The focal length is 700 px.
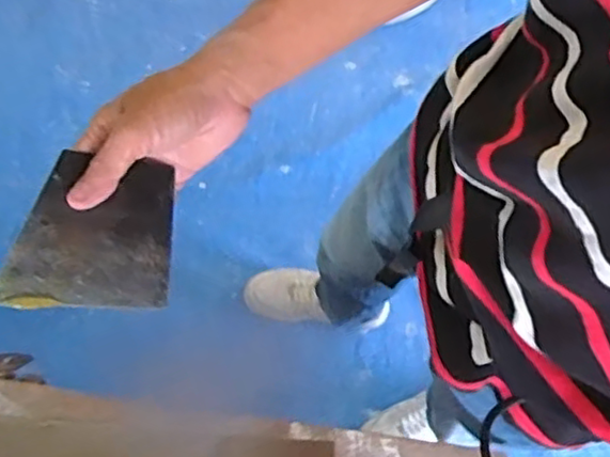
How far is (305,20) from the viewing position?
43.5cm

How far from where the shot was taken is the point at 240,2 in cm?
167.7

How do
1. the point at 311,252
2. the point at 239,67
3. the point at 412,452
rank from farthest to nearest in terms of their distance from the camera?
the point at 311,252
the point at 412,452
the point at 239,67

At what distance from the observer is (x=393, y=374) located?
1.32 m

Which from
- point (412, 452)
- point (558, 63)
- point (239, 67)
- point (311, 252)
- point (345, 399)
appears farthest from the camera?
point (311, 252)

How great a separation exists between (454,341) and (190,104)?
10.29 inches

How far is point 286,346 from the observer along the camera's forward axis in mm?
1371

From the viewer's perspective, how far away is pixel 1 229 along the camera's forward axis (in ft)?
4.62

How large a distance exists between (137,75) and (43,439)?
3.760 feet

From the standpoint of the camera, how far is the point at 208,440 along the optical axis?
0.58 meters

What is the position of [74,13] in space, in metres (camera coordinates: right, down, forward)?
(-0.547, -0.510, 1.659)

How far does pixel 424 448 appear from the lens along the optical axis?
58.4 cm

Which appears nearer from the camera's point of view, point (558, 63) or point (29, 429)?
point (558, 63)

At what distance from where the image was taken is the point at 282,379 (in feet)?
4.40

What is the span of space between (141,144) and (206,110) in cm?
4.5

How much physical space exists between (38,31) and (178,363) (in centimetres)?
87.3

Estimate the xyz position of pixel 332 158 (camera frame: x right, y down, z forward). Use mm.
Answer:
(61, -153, 1516)

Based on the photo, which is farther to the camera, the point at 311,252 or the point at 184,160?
the point at 311,252

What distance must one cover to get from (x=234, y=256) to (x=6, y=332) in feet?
1.52

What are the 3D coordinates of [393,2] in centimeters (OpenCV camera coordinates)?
(5.6, -14.4, 44.1)

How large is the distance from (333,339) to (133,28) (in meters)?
0.87

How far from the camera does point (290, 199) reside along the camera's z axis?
1.50 m

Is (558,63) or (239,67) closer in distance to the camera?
(558,63)
